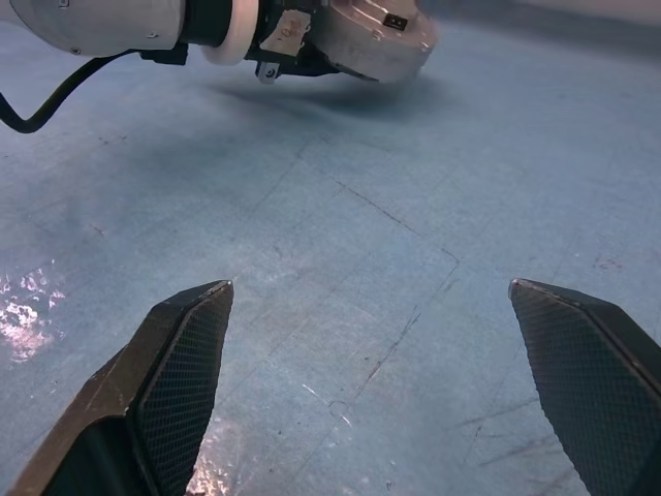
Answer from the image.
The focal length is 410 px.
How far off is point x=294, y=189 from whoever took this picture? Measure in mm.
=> 232 millimeters
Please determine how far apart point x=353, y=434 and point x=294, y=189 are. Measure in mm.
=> 140 millimeters
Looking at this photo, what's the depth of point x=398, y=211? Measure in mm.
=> 219 millimeters
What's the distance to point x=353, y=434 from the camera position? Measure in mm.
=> 130 millimeters
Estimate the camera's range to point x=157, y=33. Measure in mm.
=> 204 millimeters
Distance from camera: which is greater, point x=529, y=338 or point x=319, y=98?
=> point x=319, y=98
